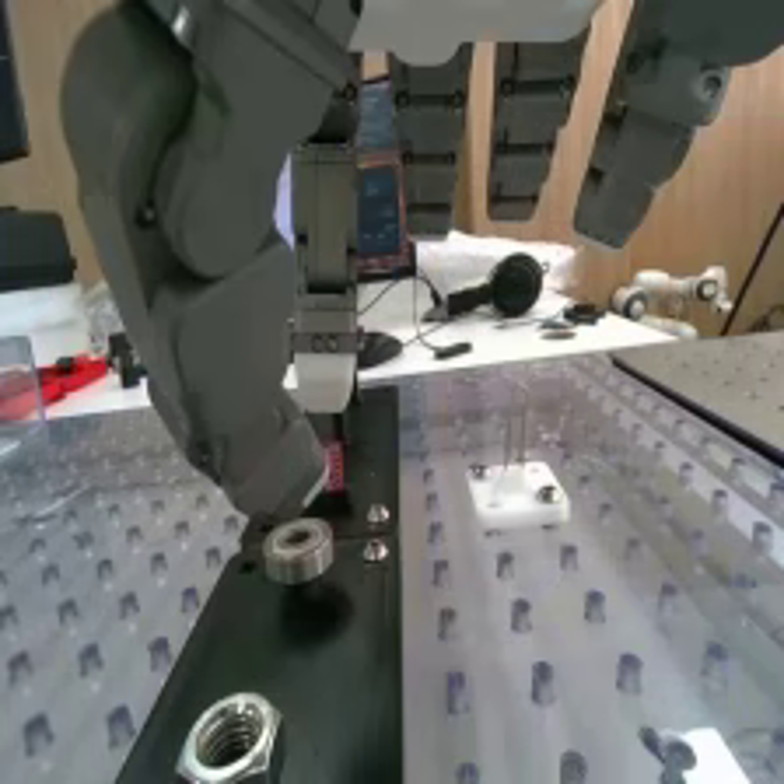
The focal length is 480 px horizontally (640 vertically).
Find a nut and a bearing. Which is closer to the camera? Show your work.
Nut: pixel (229, 740), depth ≈ 10.2 cm
Bearing: pixel (299, 551), depth ≈ 15.5 cm
Compare the depths: 10.2 < 15.5
Closer to the camera: nut
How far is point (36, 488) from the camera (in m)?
0.297
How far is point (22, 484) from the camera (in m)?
0.305
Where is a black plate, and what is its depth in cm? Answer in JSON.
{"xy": [355, 684], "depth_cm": 12.9}
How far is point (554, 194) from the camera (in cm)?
243.1
